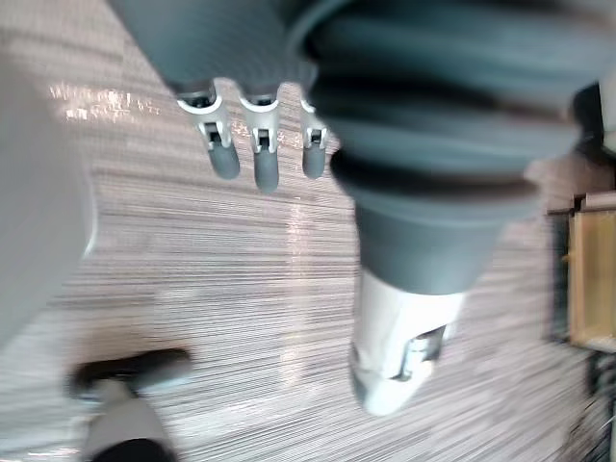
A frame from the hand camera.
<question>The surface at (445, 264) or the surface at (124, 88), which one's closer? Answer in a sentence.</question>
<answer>The surface at (445, 264) is nearer the lens.</answer>
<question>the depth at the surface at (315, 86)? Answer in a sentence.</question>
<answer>Its depth is about 0.065 m.</answer>
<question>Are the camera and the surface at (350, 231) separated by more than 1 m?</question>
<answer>No.</answer>
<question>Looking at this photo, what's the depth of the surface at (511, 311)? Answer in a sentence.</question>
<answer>The depth is 1.222 m.</answer>
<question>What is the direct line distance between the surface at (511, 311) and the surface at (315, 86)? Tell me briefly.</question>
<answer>About 1.461 m apart.</answer>
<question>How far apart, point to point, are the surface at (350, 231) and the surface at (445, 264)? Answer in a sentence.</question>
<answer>It's about 0.688 m.</answer>
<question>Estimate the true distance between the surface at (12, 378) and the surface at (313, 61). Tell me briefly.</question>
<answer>Estimated: 0.629 m.</answer>
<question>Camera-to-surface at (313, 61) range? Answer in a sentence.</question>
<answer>Its depth is about 0.064 m.</answer>
